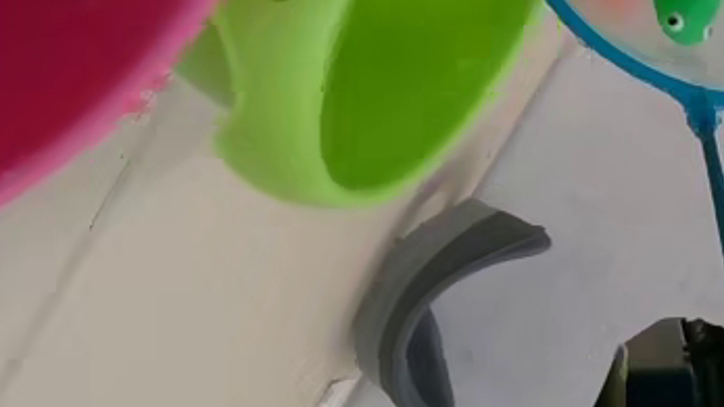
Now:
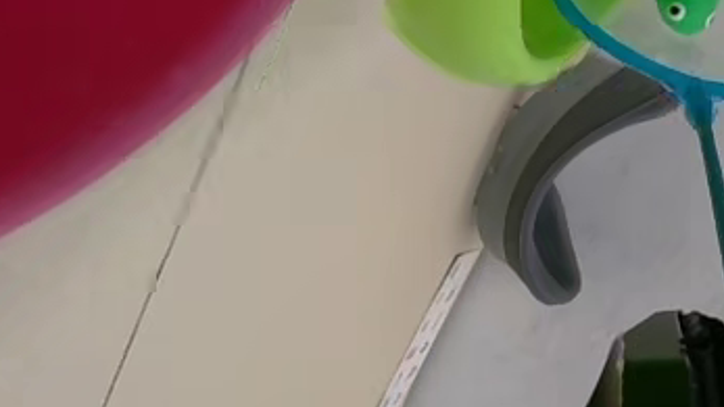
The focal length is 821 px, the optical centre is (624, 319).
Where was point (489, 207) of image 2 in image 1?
[366, 334]
